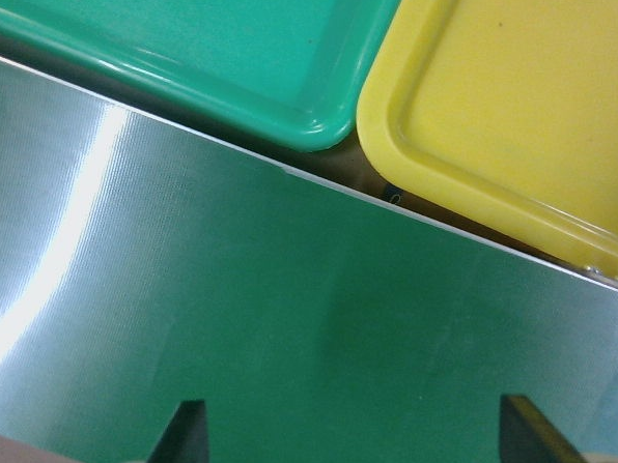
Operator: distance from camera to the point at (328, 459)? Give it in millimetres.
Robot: Close to 208 mm.
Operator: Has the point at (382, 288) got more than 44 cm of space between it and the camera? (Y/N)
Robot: N
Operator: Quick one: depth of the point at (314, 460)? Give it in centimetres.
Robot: 20.8 cm, roughly.
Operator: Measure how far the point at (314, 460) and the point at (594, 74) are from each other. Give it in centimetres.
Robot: Looks like 23.9 cm.
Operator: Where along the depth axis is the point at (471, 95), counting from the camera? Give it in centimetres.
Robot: Estimated at 25.4 cm.
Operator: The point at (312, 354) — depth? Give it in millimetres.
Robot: Looks like 202 mm.
